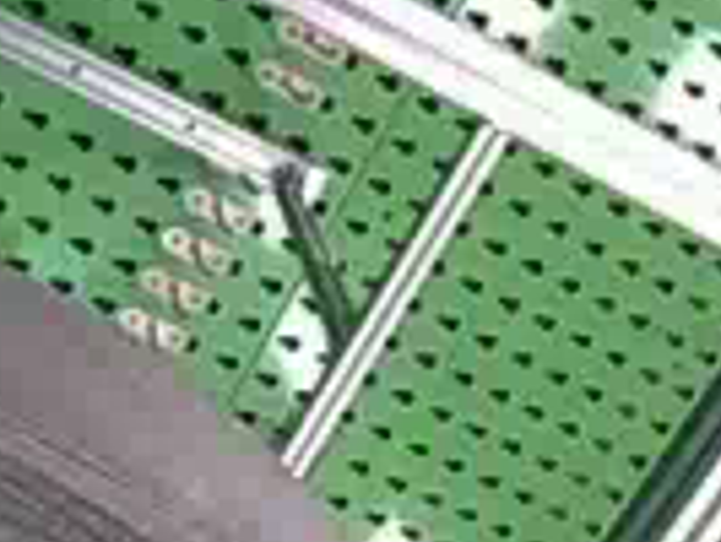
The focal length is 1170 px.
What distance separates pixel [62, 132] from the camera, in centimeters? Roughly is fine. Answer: 117 centimeters.
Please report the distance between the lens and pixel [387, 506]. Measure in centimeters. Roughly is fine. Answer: 138 centimeters.
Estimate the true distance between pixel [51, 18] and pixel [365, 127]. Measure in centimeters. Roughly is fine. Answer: 34 centimeters.
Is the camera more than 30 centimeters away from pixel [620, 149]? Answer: Yes.
